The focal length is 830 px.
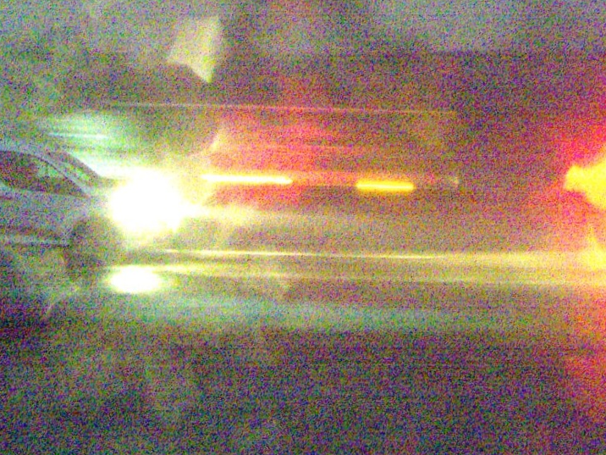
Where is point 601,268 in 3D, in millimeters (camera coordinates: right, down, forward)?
(4441, 584, 12149)

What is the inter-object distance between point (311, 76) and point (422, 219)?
54643 mm

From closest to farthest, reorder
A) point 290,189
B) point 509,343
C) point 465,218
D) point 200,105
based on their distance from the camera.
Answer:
point 509,343 → point 465,218 → point 290,189 → point 200,105

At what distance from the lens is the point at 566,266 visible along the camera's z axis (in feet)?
41.0

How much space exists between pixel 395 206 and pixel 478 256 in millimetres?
10146

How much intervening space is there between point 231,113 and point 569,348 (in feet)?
99.3

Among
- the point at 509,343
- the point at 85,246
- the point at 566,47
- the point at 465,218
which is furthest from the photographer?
the point at 566,47

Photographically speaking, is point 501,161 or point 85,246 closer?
point 85,246

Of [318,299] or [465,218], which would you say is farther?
[465,218]

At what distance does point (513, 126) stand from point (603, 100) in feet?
22.5

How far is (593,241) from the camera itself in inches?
670

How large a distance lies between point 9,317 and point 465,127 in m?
30.6

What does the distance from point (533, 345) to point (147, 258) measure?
6730mm

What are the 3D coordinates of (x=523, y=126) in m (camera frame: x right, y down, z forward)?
(16.20, -7.07, 59.77)

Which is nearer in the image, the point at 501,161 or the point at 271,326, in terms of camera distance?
the point at 271,326

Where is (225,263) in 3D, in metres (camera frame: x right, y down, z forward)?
(-1.06, 0.47, 11.86)

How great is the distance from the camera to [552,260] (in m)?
13.5

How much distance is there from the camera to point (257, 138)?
36.1m

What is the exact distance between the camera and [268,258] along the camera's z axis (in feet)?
41.8

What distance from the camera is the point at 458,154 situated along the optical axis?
118ft

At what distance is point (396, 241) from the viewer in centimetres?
1674

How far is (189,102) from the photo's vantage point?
118 ft

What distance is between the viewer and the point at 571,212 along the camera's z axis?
24.2m
